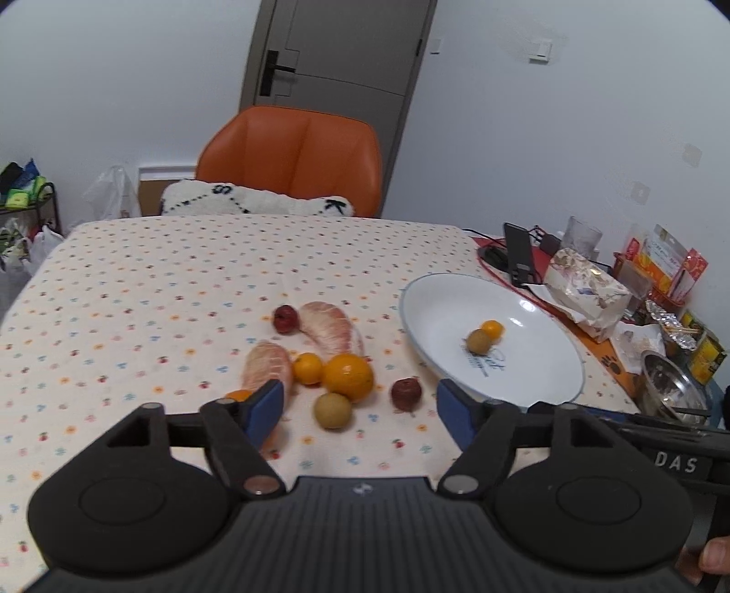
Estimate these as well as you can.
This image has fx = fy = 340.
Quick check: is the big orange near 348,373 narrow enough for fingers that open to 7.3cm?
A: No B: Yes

B

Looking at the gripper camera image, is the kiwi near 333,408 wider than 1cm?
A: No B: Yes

B

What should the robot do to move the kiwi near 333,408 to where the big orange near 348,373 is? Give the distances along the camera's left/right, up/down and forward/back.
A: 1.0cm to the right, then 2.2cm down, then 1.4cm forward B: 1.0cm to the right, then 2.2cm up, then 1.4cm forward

B

